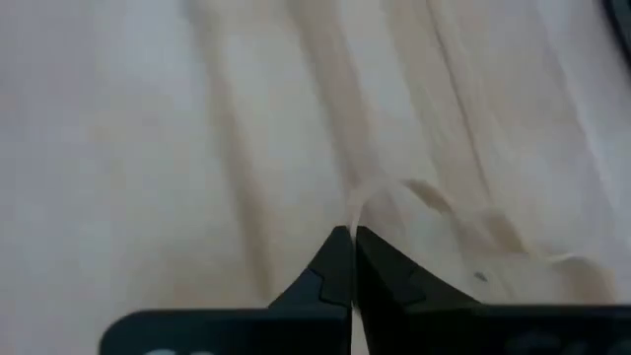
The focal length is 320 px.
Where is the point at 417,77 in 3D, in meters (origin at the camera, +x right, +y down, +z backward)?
(0.048, -0.050, -0.154)

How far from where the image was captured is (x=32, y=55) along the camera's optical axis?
126mm

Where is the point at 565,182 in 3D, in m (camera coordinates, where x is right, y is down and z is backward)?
(0.124, 0.001, -0.159)

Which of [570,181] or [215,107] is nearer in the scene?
[215,107]

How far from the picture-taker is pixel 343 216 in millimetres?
137

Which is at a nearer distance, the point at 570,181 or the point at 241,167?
the point at 241,167

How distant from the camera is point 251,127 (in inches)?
5.37

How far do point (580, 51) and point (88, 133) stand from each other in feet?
0.809

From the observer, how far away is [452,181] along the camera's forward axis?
14.8 cm

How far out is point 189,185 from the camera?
0.421 ft

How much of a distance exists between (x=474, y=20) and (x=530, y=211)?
0.102 metres

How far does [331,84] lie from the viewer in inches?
5.74

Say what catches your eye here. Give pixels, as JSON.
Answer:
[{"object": "thin tan rubber band", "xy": [360, 197]}]

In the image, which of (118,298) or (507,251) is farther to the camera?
(507,251)

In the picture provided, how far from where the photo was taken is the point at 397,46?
15.5 centimetres

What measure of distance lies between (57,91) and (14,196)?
0.142ft

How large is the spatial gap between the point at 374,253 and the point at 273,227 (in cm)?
5.9

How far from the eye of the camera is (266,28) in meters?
0.145
